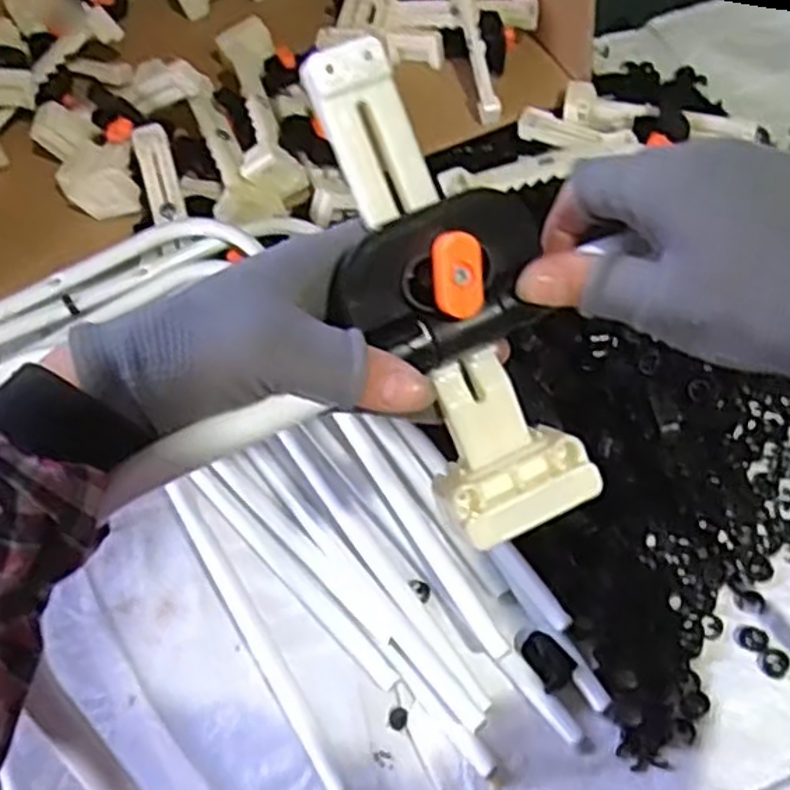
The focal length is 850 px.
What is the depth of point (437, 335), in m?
0.306
